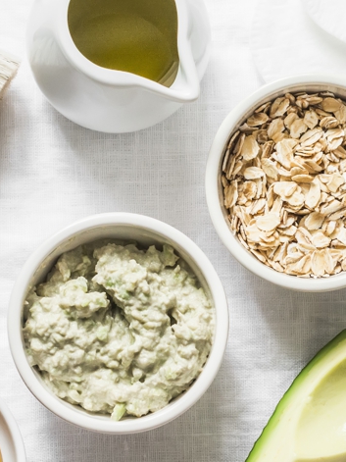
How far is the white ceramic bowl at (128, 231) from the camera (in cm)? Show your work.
Edges: (7, 322), (228, 322)
True span ≈ 8.4 cm
Span in the image = 228 - 7 = 221 px
Focal length ≈ 1600 px
Depth = focal length · true span / span in the image = 1600 · 8.4 / 221 = 60.8 cm
